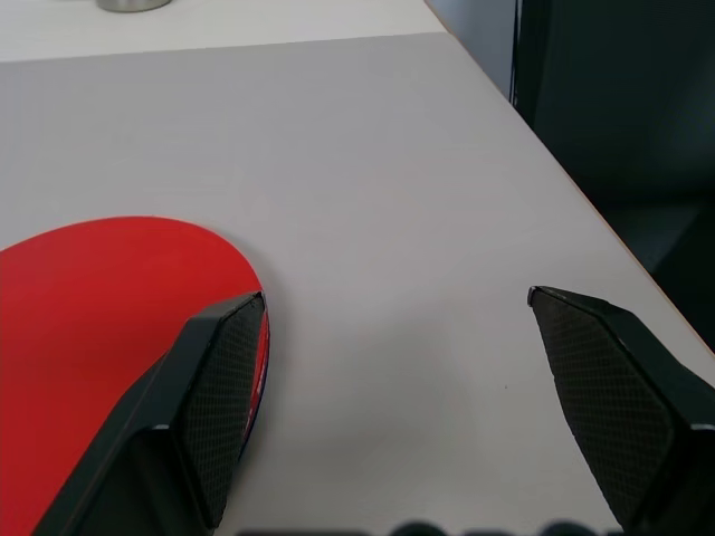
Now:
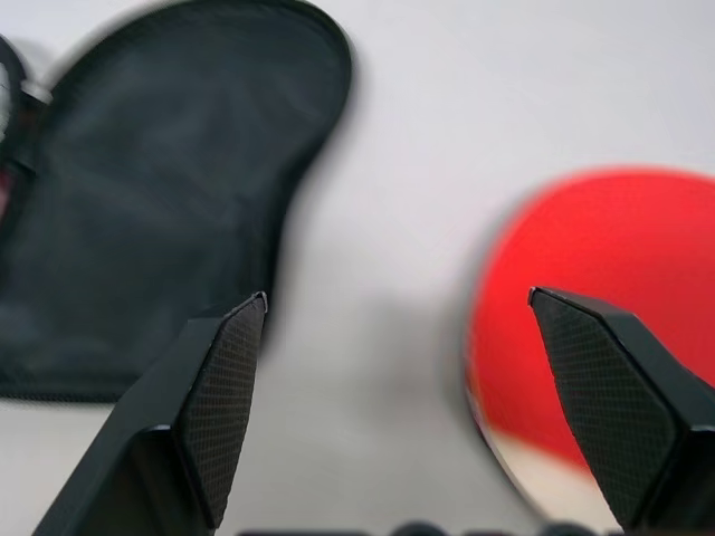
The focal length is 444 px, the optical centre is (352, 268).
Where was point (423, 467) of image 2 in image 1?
out of view
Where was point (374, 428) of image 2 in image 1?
out of view
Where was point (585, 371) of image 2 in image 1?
on the gripper
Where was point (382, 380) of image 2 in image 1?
out of view
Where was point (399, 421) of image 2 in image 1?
out of view
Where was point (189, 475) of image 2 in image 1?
on the gripper
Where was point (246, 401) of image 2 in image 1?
on the gripper
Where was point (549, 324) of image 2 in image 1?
on the gripper
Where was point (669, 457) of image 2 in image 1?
on the gripper
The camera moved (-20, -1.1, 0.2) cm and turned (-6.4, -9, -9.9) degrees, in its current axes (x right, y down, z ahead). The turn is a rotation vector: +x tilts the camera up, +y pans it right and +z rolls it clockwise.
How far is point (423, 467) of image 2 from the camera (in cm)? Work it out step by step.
Match in image 1: out of view, so can't triangulate
Estimated depth ≈ 15.4 cm
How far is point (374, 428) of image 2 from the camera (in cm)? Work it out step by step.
Match in image 1: out of view, so can't triangulate
Estimated depth ≈ 15.8 cm
